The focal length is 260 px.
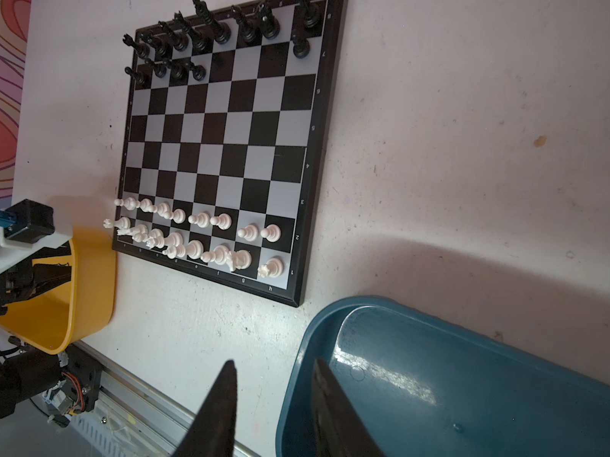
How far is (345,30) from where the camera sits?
0.252 m

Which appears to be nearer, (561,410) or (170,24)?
(561,410)

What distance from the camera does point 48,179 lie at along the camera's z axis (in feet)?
1.337

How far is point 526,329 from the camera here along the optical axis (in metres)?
0.210

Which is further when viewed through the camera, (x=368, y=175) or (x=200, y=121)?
(x=200, y=121)

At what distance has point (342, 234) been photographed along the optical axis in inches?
9.84

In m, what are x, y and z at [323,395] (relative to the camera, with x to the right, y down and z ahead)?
(0.005, 0.045, 0.075)

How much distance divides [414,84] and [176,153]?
25.7cm

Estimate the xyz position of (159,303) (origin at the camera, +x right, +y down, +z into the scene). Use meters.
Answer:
(-0.195, 0.094, 0.320)

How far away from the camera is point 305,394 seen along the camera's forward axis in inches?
8.53

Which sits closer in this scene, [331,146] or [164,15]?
[331,146]

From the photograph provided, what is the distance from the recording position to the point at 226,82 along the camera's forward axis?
0.273m

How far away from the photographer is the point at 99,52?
36.8 cm

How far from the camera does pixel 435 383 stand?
0.729 feet

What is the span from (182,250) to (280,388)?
168mm

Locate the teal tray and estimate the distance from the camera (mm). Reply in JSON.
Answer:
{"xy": [474, 395], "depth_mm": 215}

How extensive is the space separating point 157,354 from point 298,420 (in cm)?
22.1

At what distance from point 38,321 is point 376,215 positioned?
1.687ft
